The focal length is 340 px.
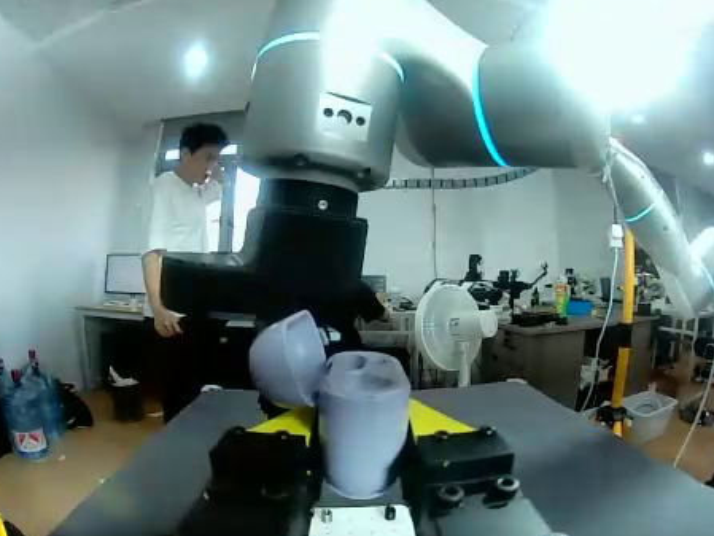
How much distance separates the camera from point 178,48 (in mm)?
1789

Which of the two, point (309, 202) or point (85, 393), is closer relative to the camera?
point (309, 202)

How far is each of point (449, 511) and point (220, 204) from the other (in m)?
3.210

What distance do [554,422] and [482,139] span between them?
18.53 inches

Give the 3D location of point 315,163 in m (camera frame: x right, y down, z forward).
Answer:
(-0.021, -0.053, 0.163)

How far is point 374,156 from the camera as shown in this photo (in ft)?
0.569

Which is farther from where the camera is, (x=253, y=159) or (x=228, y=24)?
(x=228, y=24)

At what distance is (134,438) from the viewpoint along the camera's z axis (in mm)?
1474

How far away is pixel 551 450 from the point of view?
0.347 m

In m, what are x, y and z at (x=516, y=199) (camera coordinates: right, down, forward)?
(1.457, -0.634, 2.788)

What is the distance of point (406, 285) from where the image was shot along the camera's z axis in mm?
2800

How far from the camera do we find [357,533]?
229 mm

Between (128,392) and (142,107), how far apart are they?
8.077ft

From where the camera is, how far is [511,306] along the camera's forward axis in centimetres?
177.7

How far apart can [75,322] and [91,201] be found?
1027 mm

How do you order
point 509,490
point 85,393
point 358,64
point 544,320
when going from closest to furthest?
point 509,490, point 358,64, point 544,320, point 85,393

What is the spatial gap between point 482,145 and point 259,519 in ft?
0.730

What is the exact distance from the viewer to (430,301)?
119.0 cm

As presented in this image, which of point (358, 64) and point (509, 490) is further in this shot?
point (358, 64)

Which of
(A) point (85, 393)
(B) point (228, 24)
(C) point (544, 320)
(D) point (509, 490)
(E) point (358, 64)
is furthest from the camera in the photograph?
(A) point (85, 393)

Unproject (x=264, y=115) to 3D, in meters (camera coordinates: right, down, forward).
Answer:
(-0.049, -0.082, 0.162)

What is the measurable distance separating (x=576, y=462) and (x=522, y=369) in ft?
4.009

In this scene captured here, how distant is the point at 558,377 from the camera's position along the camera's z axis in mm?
1320
